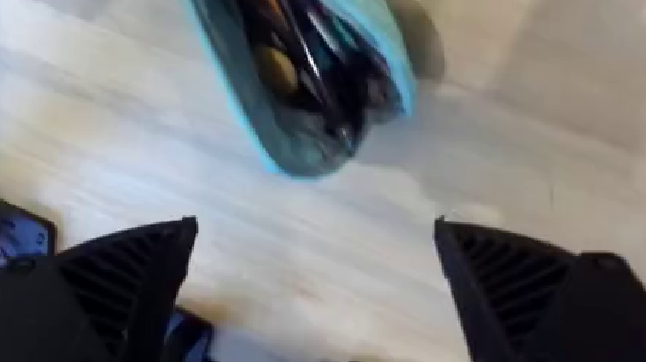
Q: What's the distance from my viewpoint to point (326, 58)?
Options: 0.659 metres | 0.339 metres | 2.500 metres | 1.284 metres
A: 0.339 metres
Q: Estimate depth: point (624, 138).
Options: 0.651 metres | 2.322 metres | 1.229 metres | 0.345 metres
A: 0.345 metres
Q: In terms of depth, which comes first from the camera: point (507, 150) or point (44, 92)?
Options: point (507, 150) | point (44, 92)
A: point (507, 150)
